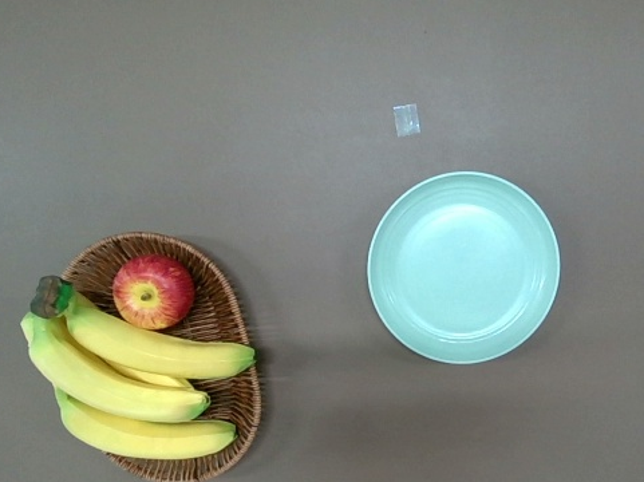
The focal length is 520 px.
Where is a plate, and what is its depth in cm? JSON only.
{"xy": [462, 271], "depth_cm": 55.4}
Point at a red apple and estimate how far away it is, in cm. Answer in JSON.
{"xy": [153, 285], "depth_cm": 49.9}
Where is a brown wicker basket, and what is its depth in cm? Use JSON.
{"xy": [216, 319], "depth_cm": 56.5}
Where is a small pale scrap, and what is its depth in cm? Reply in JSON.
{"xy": [406, 114], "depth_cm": 53.2}
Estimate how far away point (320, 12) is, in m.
0.517
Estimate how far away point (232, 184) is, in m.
0.548
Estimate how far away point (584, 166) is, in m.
0.536
